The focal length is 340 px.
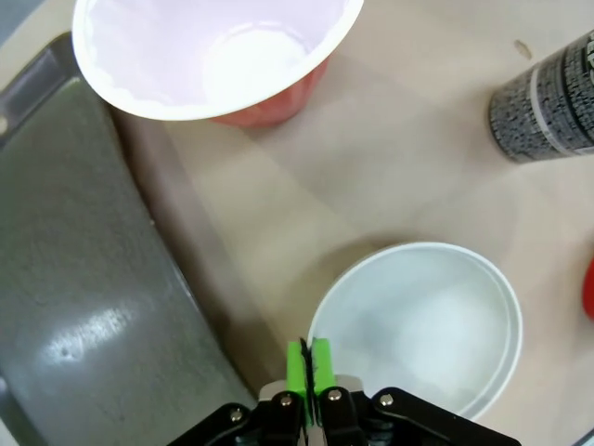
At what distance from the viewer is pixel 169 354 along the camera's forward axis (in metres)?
0.198

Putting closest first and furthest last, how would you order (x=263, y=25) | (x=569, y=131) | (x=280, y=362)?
(x=569, y=131) → (x=263, y=25) → (x=280, y=362)

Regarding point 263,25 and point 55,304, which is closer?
point 263,25

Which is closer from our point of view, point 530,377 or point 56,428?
point 530,377

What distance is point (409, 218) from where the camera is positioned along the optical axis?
0.610 ft

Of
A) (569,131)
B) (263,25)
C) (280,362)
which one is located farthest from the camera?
(280,362)

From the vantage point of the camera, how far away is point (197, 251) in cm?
19.5

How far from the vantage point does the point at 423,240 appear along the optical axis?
186mm

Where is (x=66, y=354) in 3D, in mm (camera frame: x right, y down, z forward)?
(-177, 97, 204)

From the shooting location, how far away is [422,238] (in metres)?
0.186

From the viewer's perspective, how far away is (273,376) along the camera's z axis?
0.659 feet

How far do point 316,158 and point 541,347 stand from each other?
211mm

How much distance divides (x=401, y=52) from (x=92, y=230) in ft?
0.731

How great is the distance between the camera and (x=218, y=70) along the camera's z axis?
0.591 ft

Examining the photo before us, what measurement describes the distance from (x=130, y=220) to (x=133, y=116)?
0.216 feet

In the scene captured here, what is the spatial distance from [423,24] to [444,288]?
15.7 centimetres

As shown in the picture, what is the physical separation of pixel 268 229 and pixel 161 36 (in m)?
0.117

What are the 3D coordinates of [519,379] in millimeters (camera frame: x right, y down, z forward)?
(165, 112, 193)

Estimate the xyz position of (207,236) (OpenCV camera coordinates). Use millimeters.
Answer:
(-52, 5, 193)

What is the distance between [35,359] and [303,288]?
23.7 cm

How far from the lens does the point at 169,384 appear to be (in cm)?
20.0

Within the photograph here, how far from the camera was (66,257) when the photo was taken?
0.195 m
